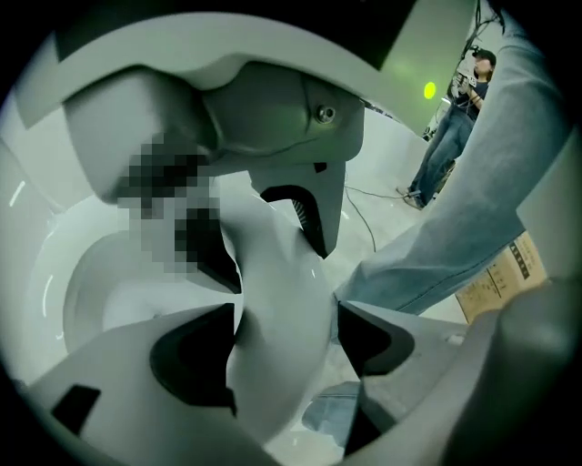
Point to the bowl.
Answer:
[92, 282]

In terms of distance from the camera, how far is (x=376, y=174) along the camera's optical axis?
1242mm

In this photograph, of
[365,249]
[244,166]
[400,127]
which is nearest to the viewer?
[244,166]

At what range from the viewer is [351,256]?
66.7cm

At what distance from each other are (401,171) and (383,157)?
31.9 centimetres

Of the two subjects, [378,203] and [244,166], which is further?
[378,203]

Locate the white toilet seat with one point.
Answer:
(272, 309)

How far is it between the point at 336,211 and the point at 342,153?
0.044m

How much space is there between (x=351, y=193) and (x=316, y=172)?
105.3cm

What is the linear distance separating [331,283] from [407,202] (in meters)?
1.215

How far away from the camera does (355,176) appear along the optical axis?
1.162m

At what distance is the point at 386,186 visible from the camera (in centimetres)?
117.8

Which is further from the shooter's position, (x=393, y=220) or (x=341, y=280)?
(x=393, y=220)

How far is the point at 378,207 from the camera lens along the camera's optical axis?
949 millimetres

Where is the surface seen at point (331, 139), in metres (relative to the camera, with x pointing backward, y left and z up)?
(-0.061, -0.021, 0.048)

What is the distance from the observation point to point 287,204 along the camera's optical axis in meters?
0.771

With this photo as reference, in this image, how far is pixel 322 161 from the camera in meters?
0.068

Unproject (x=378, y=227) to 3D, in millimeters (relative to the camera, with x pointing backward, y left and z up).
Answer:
(-820, -583, 33)

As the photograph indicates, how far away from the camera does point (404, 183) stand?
1.287 m
